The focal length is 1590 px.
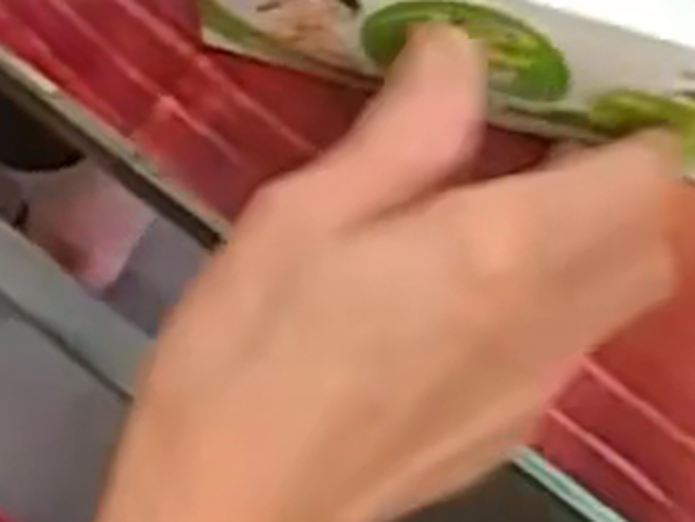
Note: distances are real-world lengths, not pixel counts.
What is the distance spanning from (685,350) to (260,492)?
0.141 metres

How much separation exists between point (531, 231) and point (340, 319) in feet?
0.145

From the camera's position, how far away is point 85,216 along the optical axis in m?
0.876

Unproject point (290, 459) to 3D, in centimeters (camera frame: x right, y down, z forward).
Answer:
(-1.1, 3.7, 30.4)

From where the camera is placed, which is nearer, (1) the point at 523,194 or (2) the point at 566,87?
(1) the point at 523,194

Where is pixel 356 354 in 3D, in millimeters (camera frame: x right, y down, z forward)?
(2, 18, 310)

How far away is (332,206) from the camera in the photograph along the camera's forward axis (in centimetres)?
32.8

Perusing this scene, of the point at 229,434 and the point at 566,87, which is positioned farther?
the point at 566,87

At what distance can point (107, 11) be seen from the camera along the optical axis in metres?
0.425

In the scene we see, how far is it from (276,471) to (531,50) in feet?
0.410

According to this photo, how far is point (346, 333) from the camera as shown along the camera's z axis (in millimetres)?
310

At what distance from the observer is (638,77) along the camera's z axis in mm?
367

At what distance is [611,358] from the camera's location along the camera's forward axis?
15.65 inches

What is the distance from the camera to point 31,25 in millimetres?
424

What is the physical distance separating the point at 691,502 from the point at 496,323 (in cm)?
10.0

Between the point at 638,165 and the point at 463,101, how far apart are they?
4.1 centimetres

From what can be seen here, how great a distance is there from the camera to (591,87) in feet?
1.246

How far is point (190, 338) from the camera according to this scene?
0.315 meters

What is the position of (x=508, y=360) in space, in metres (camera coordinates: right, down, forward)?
(0.032, 0.020, 0.325)

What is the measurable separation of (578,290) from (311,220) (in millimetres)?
58
